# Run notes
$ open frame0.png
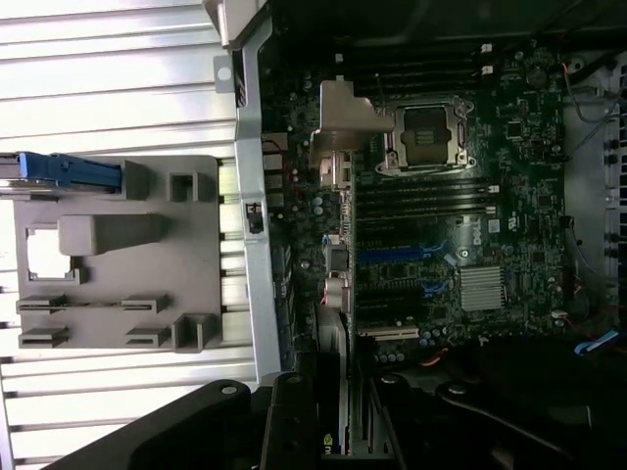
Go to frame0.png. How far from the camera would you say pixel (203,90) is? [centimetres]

40.3 centimeters.

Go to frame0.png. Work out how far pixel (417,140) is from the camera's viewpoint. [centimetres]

38.6 centimeters.

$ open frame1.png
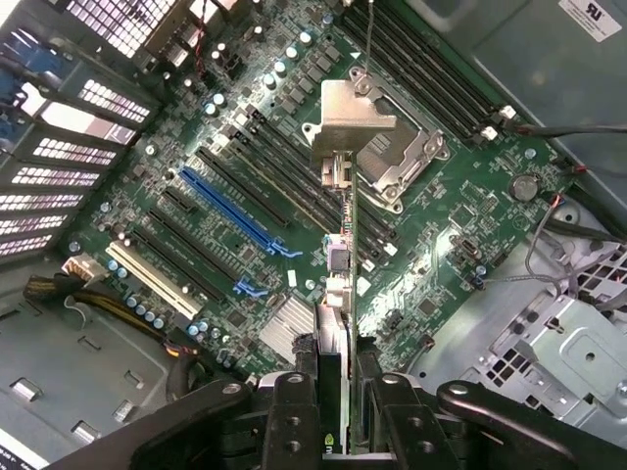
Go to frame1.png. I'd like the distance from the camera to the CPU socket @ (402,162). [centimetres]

30.2 centimeters.

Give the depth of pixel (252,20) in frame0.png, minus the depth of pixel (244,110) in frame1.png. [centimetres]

-5.6 centimeters.

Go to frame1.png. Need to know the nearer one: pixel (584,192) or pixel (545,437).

Pixel (545,437).

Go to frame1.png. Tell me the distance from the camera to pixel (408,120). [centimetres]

29.9 centimeters.

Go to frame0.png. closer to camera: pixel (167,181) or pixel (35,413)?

Pixel (167,181).

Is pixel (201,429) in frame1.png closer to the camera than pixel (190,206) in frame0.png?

Yep.

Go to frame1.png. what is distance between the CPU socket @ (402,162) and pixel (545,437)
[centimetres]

24.4 centimeters.

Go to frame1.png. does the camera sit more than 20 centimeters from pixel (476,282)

Yep.

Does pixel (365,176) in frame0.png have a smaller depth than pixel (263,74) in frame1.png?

Nope.

